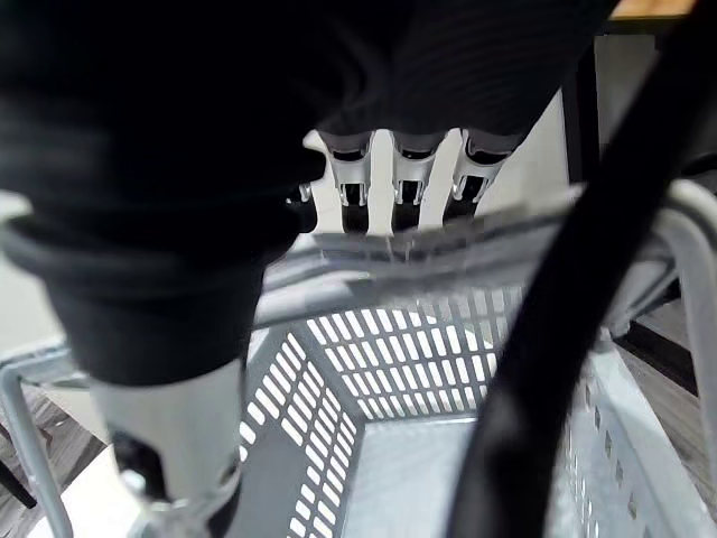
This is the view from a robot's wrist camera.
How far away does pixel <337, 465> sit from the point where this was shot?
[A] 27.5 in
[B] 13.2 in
B
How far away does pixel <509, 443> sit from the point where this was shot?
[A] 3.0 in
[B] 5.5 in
A
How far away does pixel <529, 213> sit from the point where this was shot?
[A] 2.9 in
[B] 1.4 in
A
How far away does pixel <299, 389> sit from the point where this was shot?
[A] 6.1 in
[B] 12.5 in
B
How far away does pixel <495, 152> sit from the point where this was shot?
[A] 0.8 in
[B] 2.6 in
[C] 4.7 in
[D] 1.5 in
C
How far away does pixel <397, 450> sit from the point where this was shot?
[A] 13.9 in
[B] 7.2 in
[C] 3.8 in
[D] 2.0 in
A
